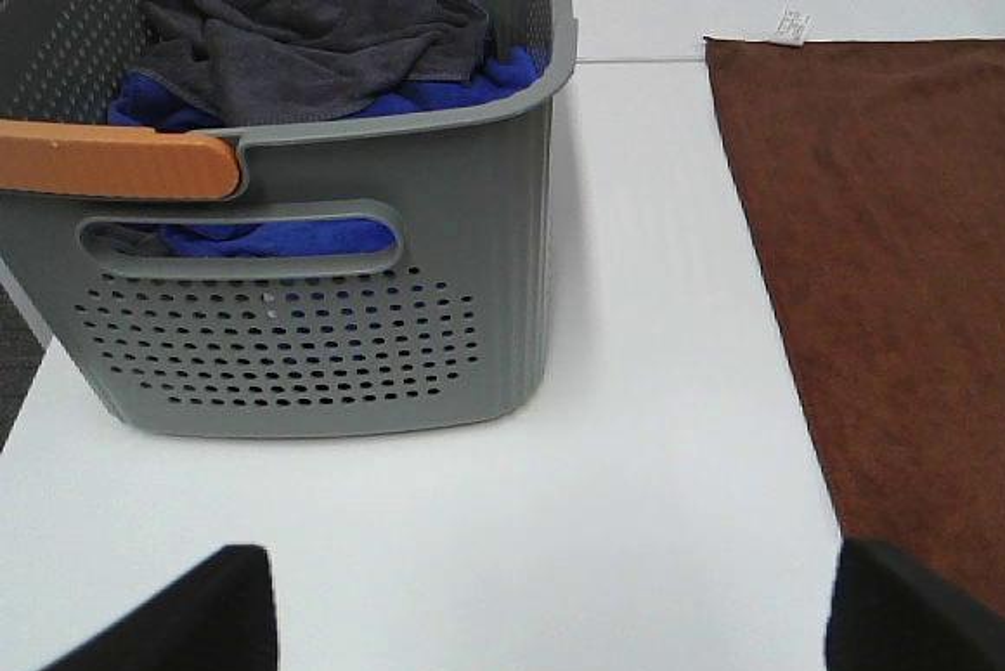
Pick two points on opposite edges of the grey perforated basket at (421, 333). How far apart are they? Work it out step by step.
True size ≈ 23.1 cm
Edges: (81, 369), (546, 187)
Size in the image = √((546 - 81)² + (369 - 187)²) = 499 px
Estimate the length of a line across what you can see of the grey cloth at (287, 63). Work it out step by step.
True size ≈ 20.7 cm
Edges: (136, 63), (480, 63)
Size in the image = 480 - 136 = 344 px
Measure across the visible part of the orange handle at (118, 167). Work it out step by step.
True size ≈ 2.4 cm
Edges: (117, 195), (121, 126)
Size in the image = √((121 - 117)² + (195 - 126)²) = 69 px
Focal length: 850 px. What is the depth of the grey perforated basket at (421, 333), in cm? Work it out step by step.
Depth = focal length · true size / size in the image = 850 · 23.1 / 499 = 39.3 cm
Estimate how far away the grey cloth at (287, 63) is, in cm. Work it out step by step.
Depth = focal length · true size / size in the image = 850 · 20.7 / 344 = 51.1 cm
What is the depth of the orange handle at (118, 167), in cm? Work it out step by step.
Depth = focal length · true size / size in the image = 850 · 2.4 / 69 = 29.6 cm
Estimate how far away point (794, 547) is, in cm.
40.8
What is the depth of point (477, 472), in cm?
43.6
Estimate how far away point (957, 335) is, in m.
0.50
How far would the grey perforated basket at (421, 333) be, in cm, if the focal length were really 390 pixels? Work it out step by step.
Depth = focal length · true size / size in the image = 390 · 23.1 / 499 = 18.1 cm
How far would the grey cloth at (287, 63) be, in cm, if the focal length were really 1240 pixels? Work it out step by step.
Depth = focal length · true size / size in the image = 1240 · 20.7 / 344 = 74.6 cm
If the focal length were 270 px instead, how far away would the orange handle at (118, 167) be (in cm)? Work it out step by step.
Depth = focal length · true size / size in the image = 270 · 2.4 / 69 = 9.4 cm
